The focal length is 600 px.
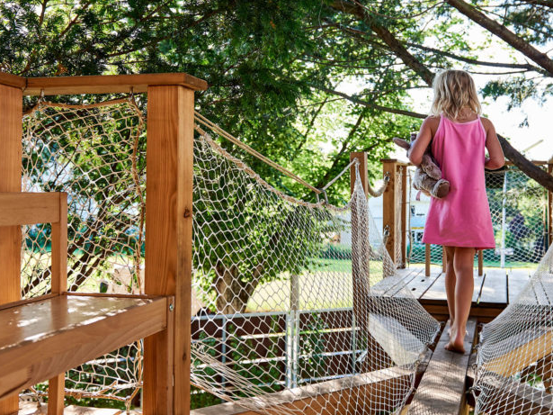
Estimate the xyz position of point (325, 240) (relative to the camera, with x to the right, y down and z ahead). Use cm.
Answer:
(32, 22, 393)

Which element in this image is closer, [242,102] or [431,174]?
[431,174]

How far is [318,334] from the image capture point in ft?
16.2

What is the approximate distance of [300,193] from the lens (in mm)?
7127

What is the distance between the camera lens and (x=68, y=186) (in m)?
2.12

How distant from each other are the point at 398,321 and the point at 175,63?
203 cm

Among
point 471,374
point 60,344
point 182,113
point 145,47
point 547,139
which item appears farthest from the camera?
point 547,139

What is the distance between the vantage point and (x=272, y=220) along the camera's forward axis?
4358mm

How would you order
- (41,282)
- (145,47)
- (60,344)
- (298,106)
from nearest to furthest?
(60,344), (41,282), (145,47), (298,106)

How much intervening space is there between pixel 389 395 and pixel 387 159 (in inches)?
94.8

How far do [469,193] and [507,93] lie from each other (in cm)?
281

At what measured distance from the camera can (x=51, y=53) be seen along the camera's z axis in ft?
11.0

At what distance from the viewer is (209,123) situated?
158cm

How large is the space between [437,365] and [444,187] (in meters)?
0.72

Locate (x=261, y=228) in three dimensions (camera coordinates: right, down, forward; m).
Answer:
(-0.11, 0.16, 4.67)

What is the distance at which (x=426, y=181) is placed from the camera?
8.27ft

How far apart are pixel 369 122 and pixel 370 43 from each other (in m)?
3.80

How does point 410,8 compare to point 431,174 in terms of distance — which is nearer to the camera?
point 431,174

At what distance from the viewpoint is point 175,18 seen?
144 inches

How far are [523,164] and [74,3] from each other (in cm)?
347

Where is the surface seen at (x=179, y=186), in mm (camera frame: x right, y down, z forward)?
(-225, -50, 1450)

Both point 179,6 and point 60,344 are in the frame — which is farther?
point 179,6

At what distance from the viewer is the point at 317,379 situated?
9.58 feet
